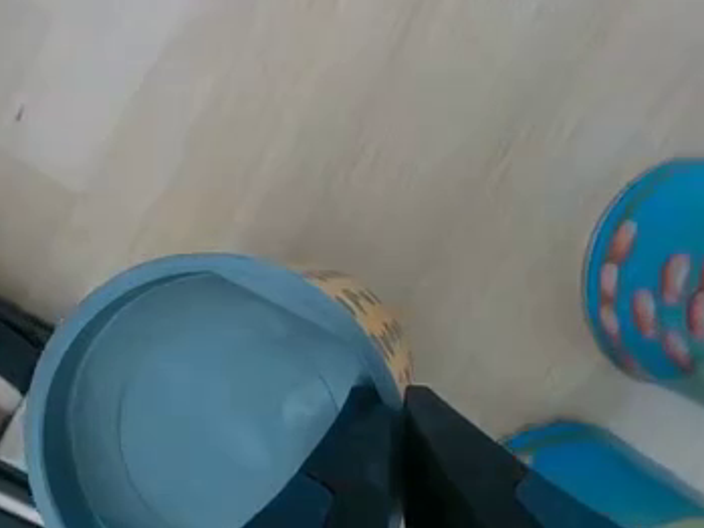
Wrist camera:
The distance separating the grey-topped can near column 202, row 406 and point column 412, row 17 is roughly 0.11 m.
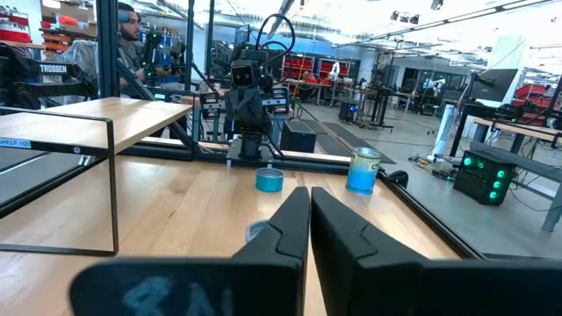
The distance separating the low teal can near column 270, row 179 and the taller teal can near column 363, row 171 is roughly 0.22 m.
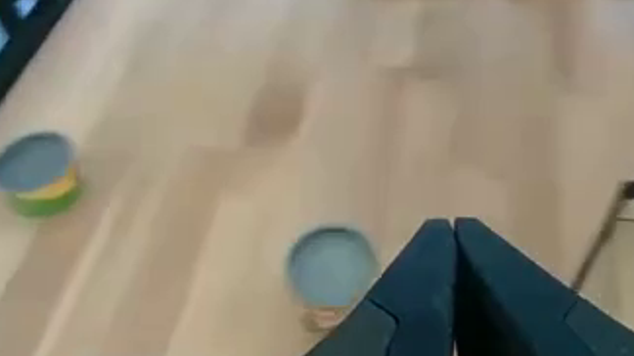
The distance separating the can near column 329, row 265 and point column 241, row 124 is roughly 0.19 m.
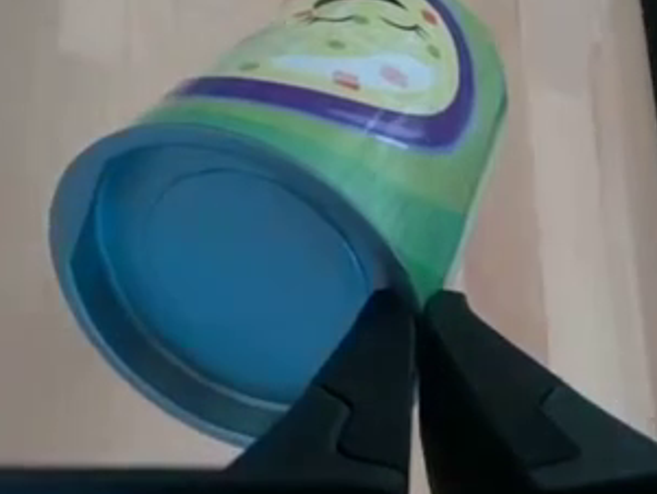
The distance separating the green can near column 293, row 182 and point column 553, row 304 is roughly 0.29 m.
